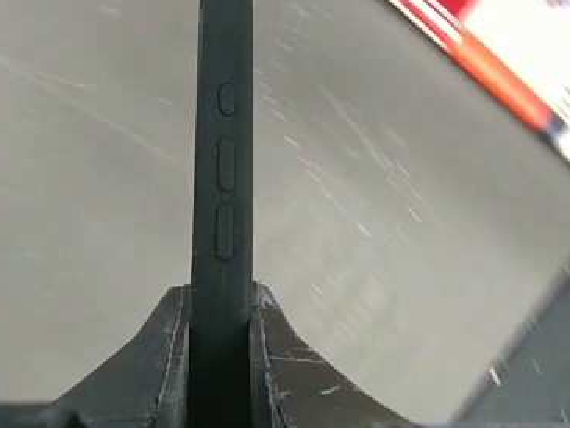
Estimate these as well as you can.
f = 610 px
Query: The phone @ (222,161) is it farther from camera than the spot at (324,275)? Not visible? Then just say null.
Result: No
